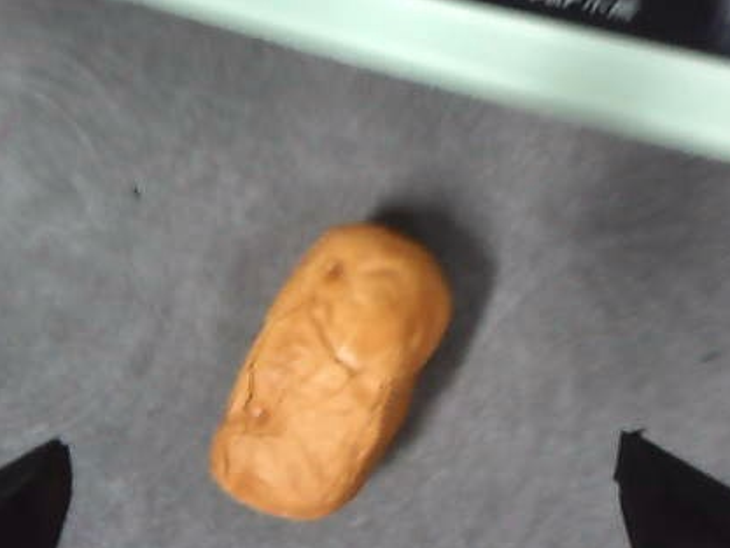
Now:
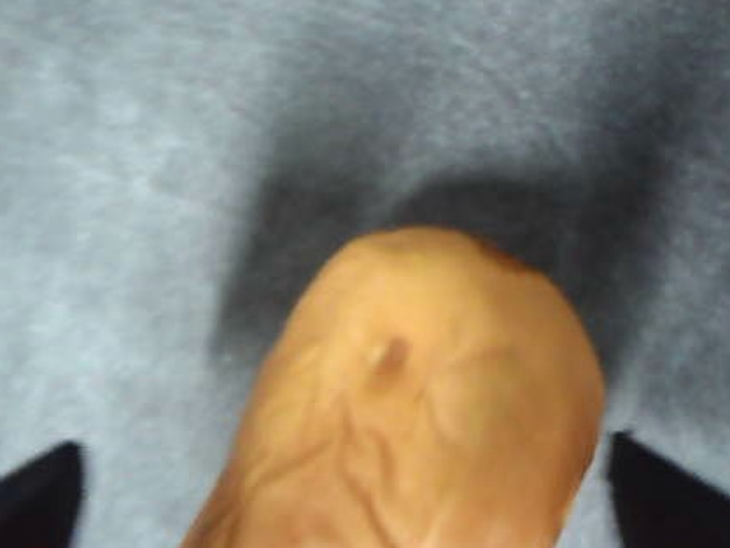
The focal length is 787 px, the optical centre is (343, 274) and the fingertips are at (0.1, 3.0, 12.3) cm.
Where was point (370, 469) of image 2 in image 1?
[321, 313]
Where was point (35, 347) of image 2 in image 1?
[177, 303]
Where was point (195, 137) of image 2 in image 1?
[266, 191]
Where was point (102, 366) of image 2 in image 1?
[210, 314]
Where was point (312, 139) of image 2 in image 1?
[322, 192]
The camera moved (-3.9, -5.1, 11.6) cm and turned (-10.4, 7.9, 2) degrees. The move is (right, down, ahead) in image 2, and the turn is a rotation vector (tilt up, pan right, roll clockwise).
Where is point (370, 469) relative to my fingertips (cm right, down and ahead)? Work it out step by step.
Match in image 1: (321, 313)
Lens distortion: small
Without the rotation = (321, 313) rotated by (10.4, -7.9, -2) degrees = (209, 172)
Shift in y = 172 - 469 = -297 px
Pixels from centre = 172 - 274 = -102 px
Depth = (focal length * move down - pixels from centre * move ahead) / shift = (787 * (-5.1) - (-102) * 11.6) / (-297) = (-4013.7 - (-1183.2)) / (-297) = -2830.5 / (-297) = 9.5 cm
Right of the camera = (x - centre x) * depth / focal length = (370 - 343) * 9.5 / 787 = 0.3 cm
Down from the camera = (y - centre y) * depth / focal length = (469 - 274) * 9.5 / 787 = 2.4 cm
From the fingertips = (right, down, depth) - fingertips = (0.3, 2.4, 9.5) - (0.1, 3.0, 12.3) = (0.2, -0.6, -2.8) cm
If I closed now, would that point be between the fingertips? maybe
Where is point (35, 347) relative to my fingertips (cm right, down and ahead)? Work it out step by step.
Match in image 1: (177, 303)
Lens distortion: small
Without the rotation = (177, 303) rotated by (10.4, -7.9, -2) degrees = (56, 165)
Shift in y = 165 - 347 = -182 px
Pixels from centre = 165 - 274 = -109 px
Depth = (focal length * move down - pixels from centre * move ahead) / shift = (787 * (-5.1) - (-109) * 11.6) / (-182) = (-4013.7 - (-1264.4)) / (-182) = -2749.3 / (-182) = 15.1 cm
Right of the camera = (x - centre x) * depth / focal length = (35 - 343) * 15.1 / 787 = -5.9 cm
Down from the camera = (y - centre y) * depth / focal length = (347 - 274) * 15.1 / 787 = 1.4 cm
From the fingertips = (right, down, depth) - fingertips = (-5.9, 1.4, 15.1) - (0.1, 3.0, 12.3) = (-6.0, -1.6, 2.8) cm
If I closed now, would that point be between the fingertips? no
